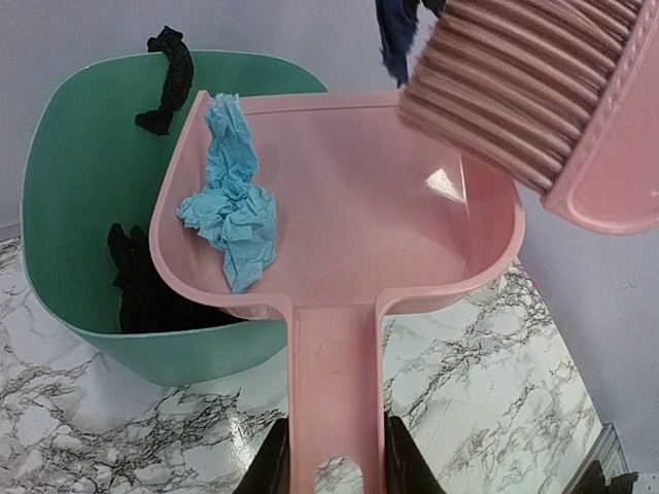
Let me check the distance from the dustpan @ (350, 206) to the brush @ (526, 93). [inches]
3.3 inches
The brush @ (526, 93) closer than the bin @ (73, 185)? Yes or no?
yes
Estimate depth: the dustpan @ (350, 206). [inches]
5.8 inches
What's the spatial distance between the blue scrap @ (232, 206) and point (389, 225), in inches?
2.6 inches
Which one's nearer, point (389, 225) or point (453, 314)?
point (389, 225)
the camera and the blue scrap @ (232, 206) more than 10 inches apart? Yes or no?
no
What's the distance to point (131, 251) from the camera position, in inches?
13.1 inches
